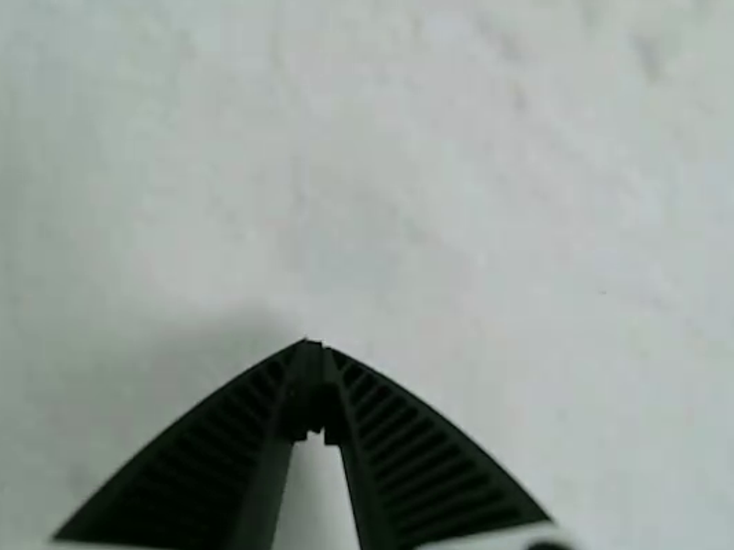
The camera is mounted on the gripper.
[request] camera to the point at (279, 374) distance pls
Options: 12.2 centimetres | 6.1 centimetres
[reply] 12.2 centimetres
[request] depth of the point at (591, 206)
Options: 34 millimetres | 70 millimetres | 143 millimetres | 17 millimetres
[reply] 143 millimetres
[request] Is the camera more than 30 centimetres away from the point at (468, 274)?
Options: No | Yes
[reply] No
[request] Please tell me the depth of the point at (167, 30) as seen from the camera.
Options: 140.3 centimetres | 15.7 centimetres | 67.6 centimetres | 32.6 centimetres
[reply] 15.7 centimetres
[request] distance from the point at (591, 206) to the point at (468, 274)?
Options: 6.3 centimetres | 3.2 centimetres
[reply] 3.2 centimetres
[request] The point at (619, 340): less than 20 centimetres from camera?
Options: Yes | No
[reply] Yes
